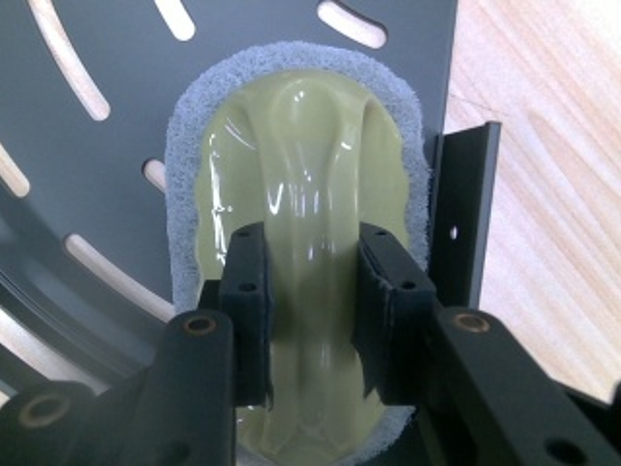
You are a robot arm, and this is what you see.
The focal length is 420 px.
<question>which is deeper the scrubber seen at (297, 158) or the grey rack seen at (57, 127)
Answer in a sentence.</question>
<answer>Between the scrubber seen at (297, 158) and the grey rack seen at (57, 127), the greater distance from the camera belongs to the grey rack.</answer>
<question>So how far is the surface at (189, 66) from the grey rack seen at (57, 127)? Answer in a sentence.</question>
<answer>The actual distance between the surface at (189, 66) and the grey rack seen at (57, 127) is close to 5.2 centimetres.</answer>
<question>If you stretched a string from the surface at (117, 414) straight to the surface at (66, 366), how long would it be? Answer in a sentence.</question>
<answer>The actual distance between the surface at (117, 414) and the surface at (66, 366) is close to 11.6 centimetres.</answer>
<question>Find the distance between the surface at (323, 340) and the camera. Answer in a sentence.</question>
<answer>The camera sees the surface at (323, 340) at a depth of 9.5 centimetres.</answer>
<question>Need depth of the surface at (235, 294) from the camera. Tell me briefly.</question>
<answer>The surface at (235, 294) is at a depth of 7.4 centimetres.</answer>
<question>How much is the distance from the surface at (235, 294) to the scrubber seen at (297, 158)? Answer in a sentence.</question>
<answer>Going straight from the surface at (235, 294) to the scrubber seen at (297, 158) covers 3.4 centimetres.</answer>
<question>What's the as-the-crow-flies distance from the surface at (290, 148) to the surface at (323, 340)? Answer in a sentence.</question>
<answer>The surface at (290, 148) and the surface at (323, 340) are 4.3 centimetres apart.</answer>
